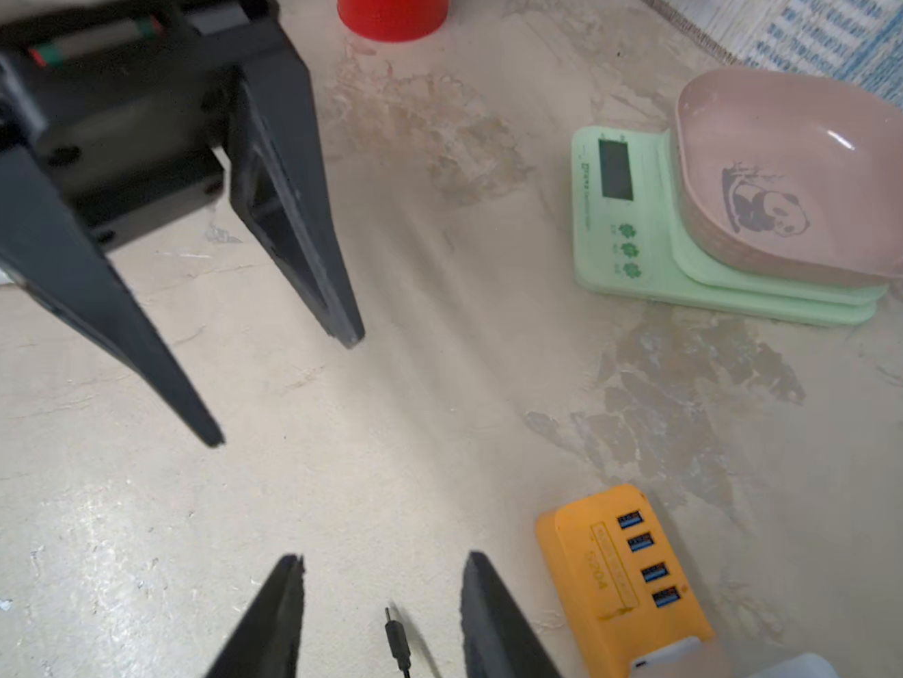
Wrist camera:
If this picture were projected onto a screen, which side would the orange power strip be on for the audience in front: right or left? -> Right.
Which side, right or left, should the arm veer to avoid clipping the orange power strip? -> Left.
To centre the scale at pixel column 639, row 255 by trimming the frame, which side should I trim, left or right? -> Left.
